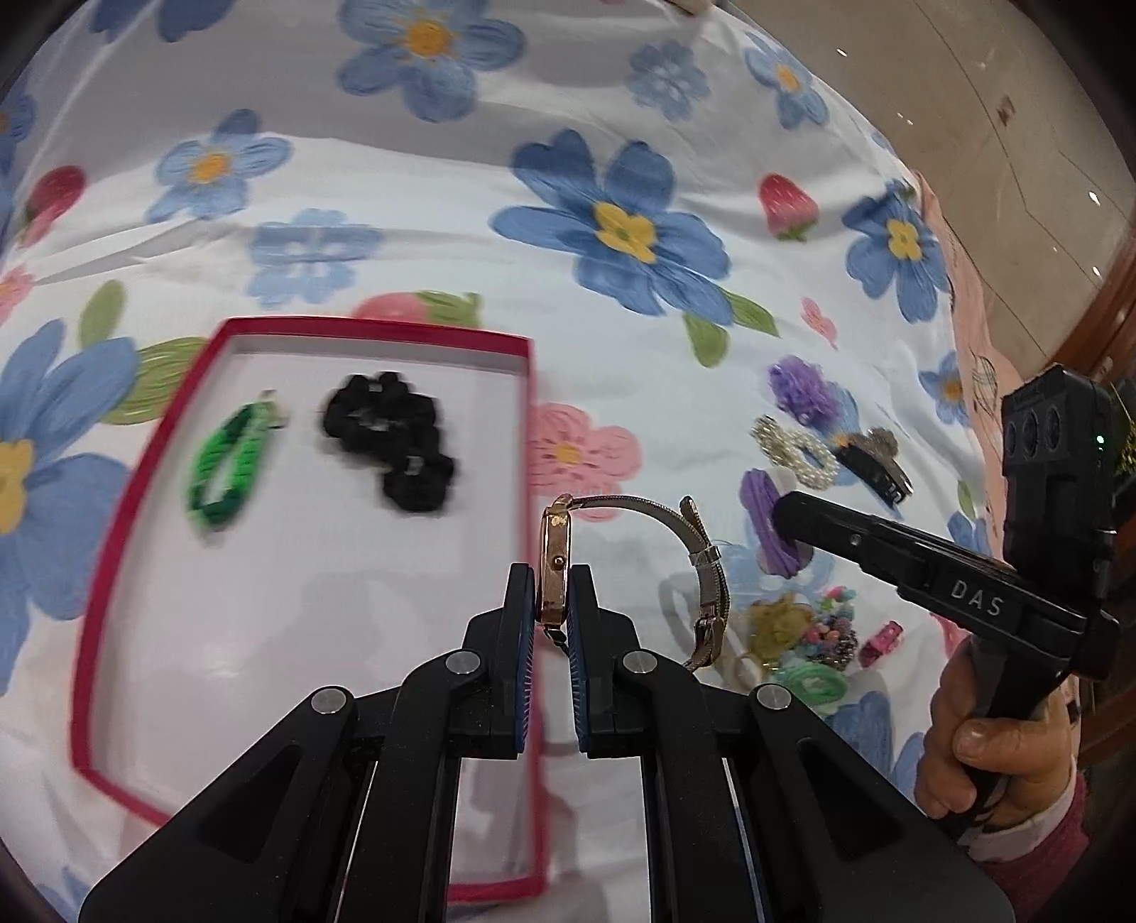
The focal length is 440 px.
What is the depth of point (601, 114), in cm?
35.8
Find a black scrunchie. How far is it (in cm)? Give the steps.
Position in the image: (376, 418)
Edges: (375, 461), (435, 404)
Size in pixels = sqrt((435 - 375)^2 + (461 - 404)^2) = 83 px
Physical size ≈ 4.4 cm
Distance = focal length * physical size / size in pixels = 440 * 4.4 / 83 = 23.3 cm
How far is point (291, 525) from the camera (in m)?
0.190
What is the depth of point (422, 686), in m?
0.071
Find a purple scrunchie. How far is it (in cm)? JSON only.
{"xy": [799, 385], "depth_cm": 34.8}
